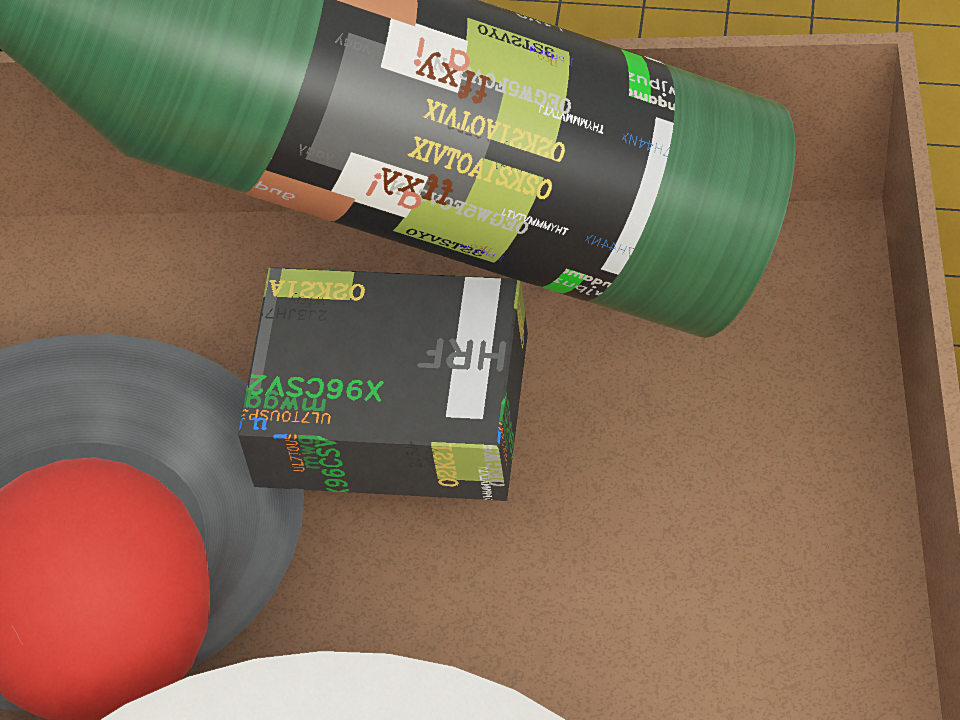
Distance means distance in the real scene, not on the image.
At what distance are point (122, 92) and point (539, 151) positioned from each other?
0.12 m

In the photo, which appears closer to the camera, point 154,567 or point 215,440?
point 154,567

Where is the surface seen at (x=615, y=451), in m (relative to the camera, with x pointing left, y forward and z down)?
(-0.043, 0.916, 0.029)

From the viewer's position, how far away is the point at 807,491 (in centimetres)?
90.3

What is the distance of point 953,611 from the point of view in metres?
0.82

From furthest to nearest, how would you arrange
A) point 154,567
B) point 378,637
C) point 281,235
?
point 281,235 > point 378,637 > point 154,567

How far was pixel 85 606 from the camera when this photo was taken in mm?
782

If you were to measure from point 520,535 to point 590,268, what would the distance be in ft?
0.31

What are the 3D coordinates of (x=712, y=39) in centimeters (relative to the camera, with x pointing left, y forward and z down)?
(-7.5, 93.4, -10.3)

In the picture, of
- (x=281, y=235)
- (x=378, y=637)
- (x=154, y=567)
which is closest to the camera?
(x=154, y=567)

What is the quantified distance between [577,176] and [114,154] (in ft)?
0.66

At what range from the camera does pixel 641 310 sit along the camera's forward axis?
873 mm

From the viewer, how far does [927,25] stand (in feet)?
3.42

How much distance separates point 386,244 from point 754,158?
0.552 ft

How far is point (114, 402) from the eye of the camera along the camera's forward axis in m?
0.92

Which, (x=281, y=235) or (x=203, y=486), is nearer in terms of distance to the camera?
(x=203, y=486)

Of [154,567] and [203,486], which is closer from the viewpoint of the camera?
[154,567]

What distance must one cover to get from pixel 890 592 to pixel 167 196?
0.933ft

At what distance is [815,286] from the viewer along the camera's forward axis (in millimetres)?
959

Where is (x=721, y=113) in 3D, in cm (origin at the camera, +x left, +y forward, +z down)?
(-7.2, 85.9, -7.3)

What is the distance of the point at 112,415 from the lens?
3.026 ft

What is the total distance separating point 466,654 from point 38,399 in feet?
0.55

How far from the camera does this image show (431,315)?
878mm
